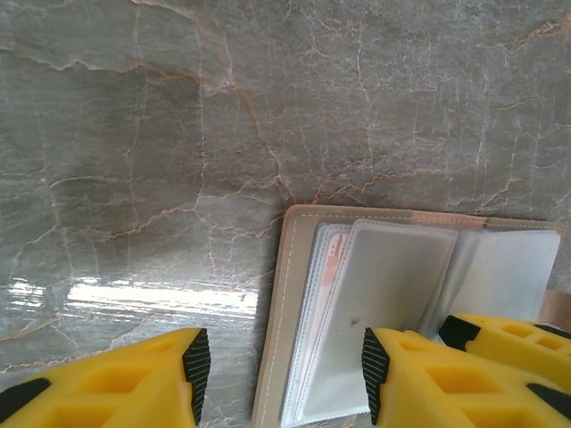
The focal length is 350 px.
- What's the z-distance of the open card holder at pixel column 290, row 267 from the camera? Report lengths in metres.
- 0.137 metres
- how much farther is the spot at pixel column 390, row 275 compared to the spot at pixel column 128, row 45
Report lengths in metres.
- 0.046 metres
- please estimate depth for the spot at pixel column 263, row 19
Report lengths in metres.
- 0.110 metres
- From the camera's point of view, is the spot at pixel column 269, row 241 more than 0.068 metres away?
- yes
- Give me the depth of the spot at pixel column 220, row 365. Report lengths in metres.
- 0.140 metres
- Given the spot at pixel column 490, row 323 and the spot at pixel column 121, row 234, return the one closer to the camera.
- the spot at pixel column 121, row 234
